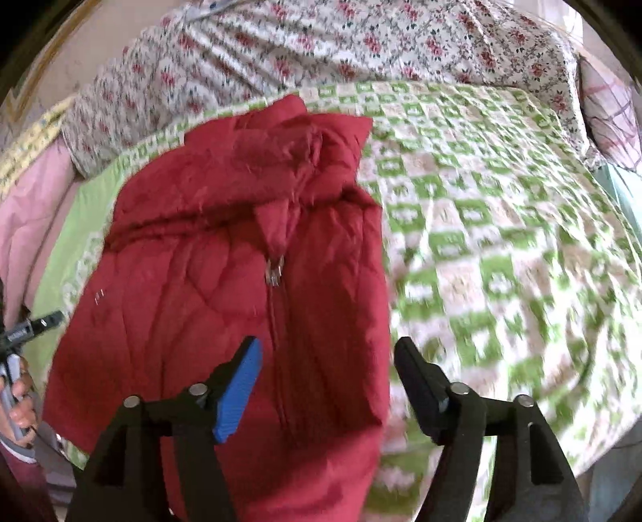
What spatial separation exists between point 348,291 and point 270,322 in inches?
2.63

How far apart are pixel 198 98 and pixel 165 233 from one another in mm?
403

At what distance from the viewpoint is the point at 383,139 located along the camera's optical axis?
1.044 ft

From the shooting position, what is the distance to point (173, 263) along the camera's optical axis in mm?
238

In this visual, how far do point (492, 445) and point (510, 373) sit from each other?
5.6 cm

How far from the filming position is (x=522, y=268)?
6.88 inches

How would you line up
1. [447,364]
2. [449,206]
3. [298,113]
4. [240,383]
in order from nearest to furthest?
[240,383] < [447,364] < [449,206] < [298,113]

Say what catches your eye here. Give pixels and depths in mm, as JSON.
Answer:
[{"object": "jacket", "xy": [225, 281], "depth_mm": 204}, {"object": "checked bedspread", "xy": [502, 241], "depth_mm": 193}]

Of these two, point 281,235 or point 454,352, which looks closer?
point 454,352

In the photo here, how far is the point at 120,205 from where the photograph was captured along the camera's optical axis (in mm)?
289

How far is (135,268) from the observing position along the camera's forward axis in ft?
0.806

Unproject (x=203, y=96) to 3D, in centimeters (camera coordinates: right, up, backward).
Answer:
(-28.5, 41.5, -41.1)

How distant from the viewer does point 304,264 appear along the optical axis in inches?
7.71

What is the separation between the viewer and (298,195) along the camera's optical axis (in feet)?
0.743

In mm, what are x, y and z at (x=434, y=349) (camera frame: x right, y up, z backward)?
(80, -55, -164)

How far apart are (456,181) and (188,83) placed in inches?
23.15

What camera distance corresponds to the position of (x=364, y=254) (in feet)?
0.599

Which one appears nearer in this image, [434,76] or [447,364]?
[447,364]
